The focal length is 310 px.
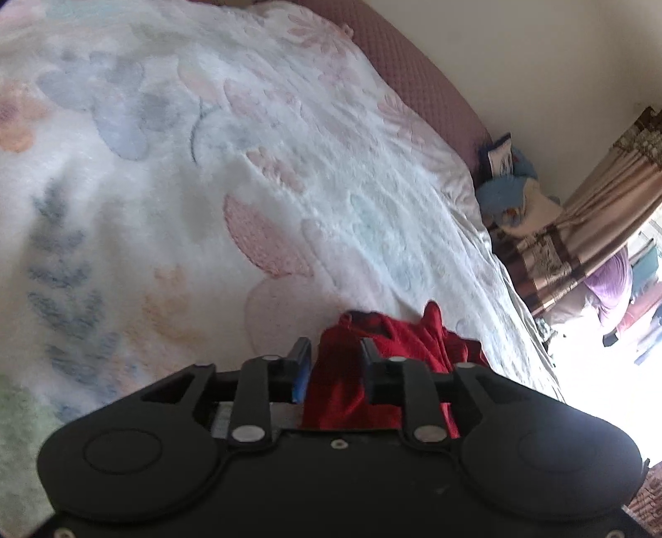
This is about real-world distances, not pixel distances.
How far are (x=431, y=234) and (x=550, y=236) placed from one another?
160.1cm

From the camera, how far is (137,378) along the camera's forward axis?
94 mm

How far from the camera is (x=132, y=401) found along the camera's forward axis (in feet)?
0.207

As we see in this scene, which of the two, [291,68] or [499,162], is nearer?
[291,68]

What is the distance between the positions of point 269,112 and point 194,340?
1.111ft

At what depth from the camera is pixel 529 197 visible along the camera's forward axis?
168.7 cm

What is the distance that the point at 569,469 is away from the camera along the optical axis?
3.8cm

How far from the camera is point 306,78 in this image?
78.1 cm

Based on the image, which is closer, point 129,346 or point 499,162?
point 129,346

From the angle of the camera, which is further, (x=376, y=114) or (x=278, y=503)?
(x=376, y=114)

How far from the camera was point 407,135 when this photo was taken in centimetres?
124.0

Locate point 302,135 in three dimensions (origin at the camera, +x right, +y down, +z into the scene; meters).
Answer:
(-0.040, -0.180, 0.394)

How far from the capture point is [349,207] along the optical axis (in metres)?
0.345

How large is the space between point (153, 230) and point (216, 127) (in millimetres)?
153

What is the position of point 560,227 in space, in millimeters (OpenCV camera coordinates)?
(1469, -273, 1591)

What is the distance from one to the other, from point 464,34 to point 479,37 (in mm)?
100

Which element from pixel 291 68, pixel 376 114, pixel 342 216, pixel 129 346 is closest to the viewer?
pixel 129 346

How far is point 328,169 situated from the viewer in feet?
1.244

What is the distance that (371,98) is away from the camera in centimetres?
114.8

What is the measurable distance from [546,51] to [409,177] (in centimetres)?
174.8

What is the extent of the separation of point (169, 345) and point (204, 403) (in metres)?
0.049

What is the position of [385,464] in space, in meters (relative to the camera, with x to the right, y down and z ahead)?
(0.010, 0.039, 0.052)

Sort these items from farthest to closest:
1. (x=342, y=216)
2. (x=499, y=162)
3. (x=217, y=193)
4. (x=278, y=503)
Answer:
(x=499, y=162)
(x=342, y=216)
(x=217, y=193)
(x=278, y=503)
